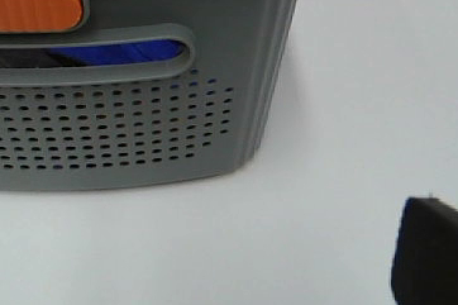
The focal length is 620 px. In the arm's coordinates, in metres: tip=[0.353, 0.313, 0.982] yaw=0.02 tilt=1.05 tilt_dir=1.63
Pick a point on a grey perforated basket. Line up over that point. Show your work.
Grey perforated basket: pixel (115, 122)
Spot straight below the gripper: below the picture
Error right in the picture ≈ -0.024 m
Error up in the picture ≈ 0.154 m
Picture right, in the arm's axes = (cos(yaw), sin(yaw)) = (cos(0.02), sin(0.02)) = (1.000, 0.020)
Picture up, in the arm's axes = (-sin(yaw), cos(yaw)) = (-0.020, 1.000)
Move = error right · picture right + error up · picture up = -0.024 · (1.000, 0.020) + 0.154 · (-0.020, 1.000) = (-0.027, 0.154) m
Target = tip + move = (0.353, 0.313) + (-0.027, 0.154) = (0.326, 0.467) m
Length of the move = √((-0.027)² + 0.154²) = 0.156 m
Already lined up (within 0.02 m)? 0.156 ≥ 0.02, so no
